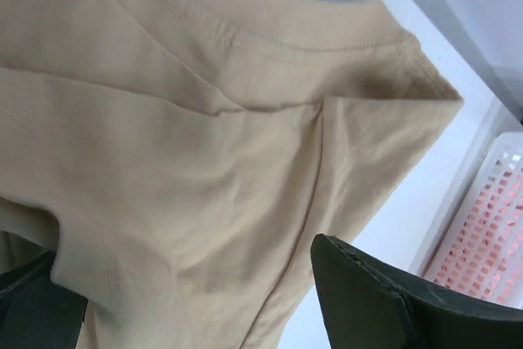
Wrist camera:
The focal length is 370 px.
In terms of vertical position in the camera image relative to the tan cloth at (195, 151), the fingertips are further down.
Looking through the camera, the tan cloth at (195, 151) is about 0.160 metres away.
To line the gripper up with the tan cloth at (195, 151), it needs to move 0.005 metres to the left.
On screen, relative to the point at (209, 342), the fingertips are higher.
